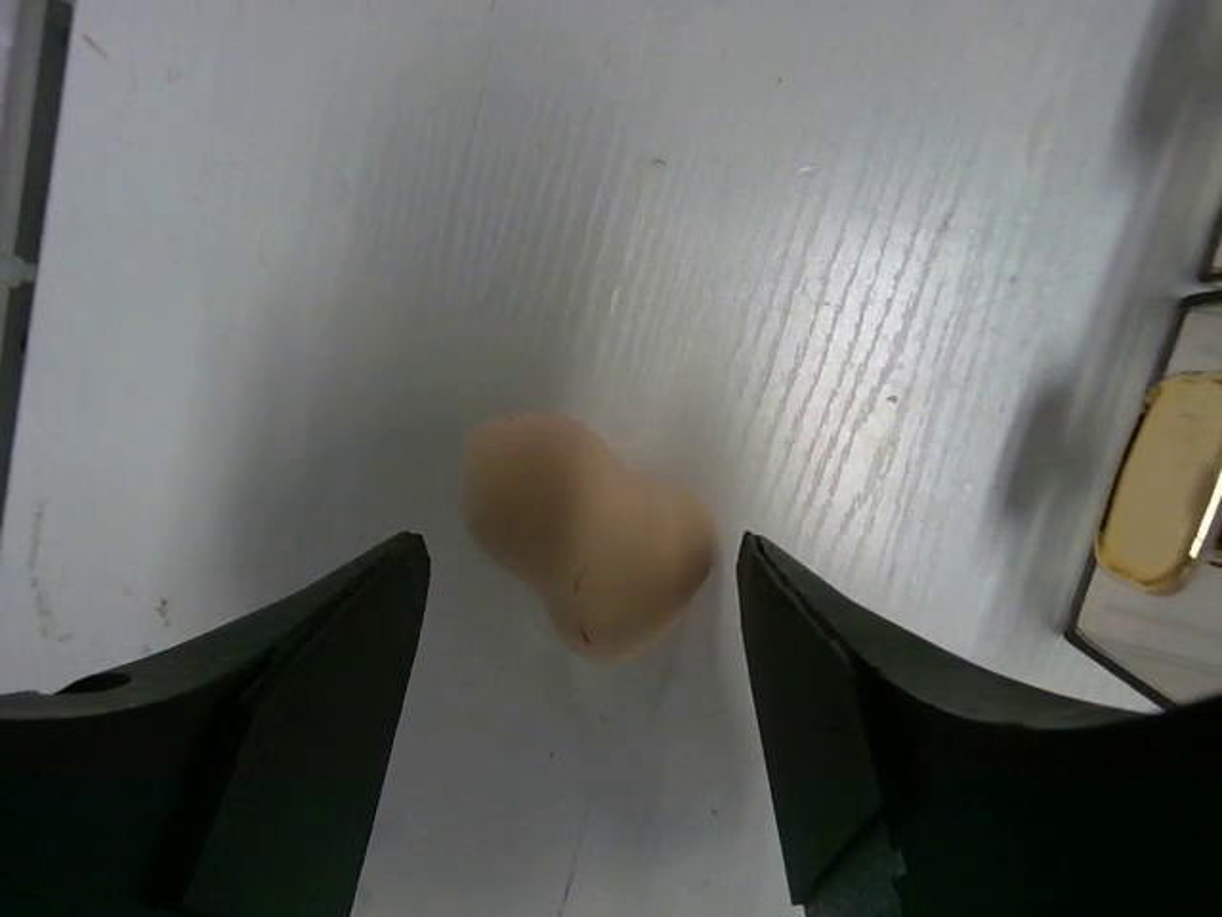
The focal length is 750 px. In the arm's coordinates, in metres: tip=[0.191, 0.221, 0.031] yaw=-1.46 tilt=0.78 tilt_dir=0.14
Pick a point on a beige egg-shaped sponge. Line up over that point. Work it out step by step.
Beige egg-shaped sponge: at (613, 543)
Going straight down, the gripper lands at: (580, 553)
Offset right in the image ~ 0.007 m
Offset up in the image ~ 0.004 m
Image right, in the arm's axes = (cos(yaw), sin(yaw)) = (cos(-1.46), sin(-1.46)) = (0.111, -0.994)
Image up, in the arm's axes = (-sin(yaw), cos(yaw)) = (0.994, 0.111)
Move = offset right * image right + offset up * image up = 0.007 * (0.111, -0.994) + 0.004 * (0.994, 0.111) = (0.005, -0.007) m
New position = tip + move = (0.191, 0.221) + (0.005, -0.007) = (0.196, 0.214) m
Length of the move = sqrt(0.005**2 + (-0.007)**2) = 0.009 m
Lined up to begin with (within 0.02 m)? 0.009 < 0.02, so yes
